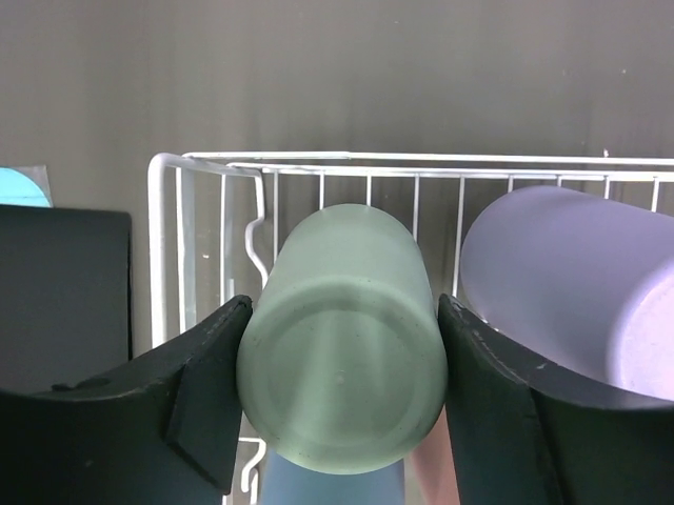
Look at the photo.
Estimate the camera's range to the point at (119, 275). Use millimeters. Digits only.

289

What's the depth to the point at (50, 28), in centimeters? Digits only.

27.0

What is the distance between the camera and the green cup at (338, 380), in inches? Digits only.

4.3

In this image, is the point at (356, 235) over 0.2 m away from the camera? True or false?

false

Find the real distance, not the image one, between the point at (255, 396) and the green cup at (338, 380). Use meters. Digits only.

0.023

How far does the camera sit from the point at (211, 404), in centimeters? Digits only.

9.9

